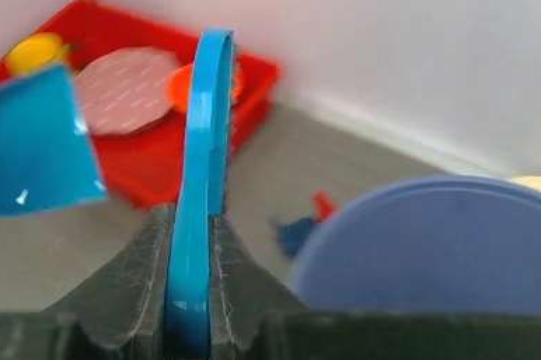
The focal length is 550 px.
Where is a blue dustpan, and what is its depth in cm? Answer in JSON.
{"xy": [46, 170], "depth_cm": 49.9}
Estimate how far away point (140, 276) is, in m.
0.095
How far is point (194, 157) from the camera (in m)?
0.148
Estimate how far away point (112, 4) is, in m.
1.035
